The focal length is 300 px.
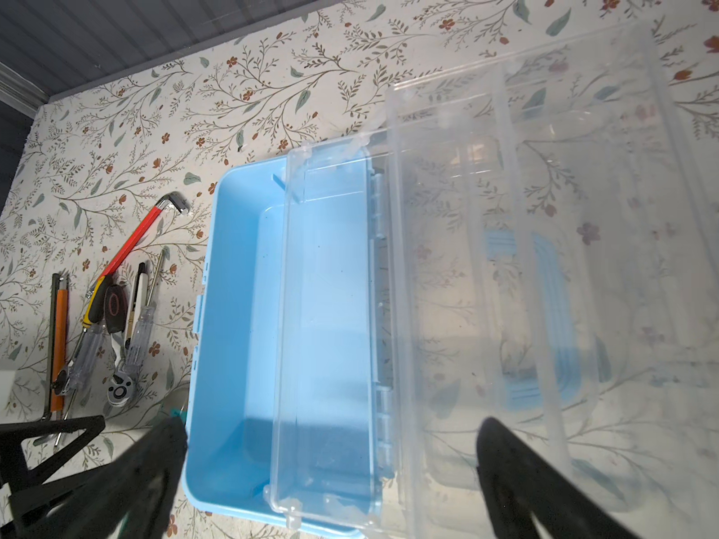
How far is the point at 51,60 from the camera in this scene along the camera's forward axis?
1.696ft

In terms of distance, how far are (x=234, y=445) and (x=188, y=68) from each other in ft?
1.675

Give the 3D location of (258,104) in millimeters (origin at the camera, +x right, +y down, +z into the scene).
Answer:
(-138, -209, 391)

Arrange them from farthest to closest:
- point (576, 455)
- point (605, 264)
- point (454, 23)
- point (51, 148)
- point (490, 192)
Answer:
1. point (51, 148)
2. point (454, 23)
3. point (490, 192)
4. point (605, 264)
5. point (576, 455)

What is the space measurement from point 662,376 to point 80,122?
832 millimetres

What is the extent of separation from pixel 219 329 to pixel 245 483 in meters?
0.120

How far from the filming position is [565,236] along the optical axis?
26.2cm

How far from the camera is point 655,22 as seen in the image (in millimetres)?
283

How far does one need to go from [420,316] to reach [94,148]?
59.1 cm

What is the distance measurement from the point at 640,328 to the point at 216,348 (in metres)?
0.329

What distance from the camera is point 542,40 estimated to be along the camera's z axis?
0.307 metres

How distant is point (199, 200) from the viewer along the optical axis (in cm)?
37.9

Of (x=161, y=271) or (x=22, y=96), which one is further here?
(x=22, y=96)

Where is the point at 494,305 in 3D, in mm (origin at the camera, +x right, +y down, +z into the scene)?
(110, 27, 263)

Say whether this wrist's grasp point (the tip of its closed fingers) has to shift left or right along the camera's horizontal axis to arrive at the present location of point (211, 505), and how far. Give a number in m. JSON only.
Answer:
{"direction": "left", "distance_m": 0.096}

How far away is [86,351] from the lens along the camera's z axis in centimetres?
36.8

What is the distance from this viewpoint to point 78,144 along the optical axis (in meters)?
0.487

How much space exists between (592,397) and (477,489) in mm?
103

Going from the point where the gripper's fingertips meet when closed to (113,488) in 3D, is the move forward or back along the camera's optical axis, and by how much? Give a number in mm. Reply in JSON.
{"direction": "back", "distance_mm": 35}

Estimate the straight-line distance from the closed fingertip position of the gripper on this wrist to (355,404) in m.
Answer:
0.186

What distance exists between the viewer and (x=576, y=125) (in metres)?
0.280

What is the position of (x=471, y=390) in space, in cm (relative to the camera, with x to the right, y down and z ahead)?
(8.8, 9.0, 25.3)

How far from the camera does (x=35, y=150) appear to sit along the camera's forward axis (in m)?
0.525

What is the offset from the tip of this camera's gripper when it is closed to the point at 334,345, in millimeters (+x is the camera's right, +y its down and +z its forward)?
(-15, 19, 193)

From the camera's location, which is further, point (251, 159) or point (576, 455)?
point (251, 159)

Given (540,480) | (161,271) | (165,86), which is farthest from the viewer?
(165,86)

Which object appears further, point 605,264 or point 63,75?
point 63,75
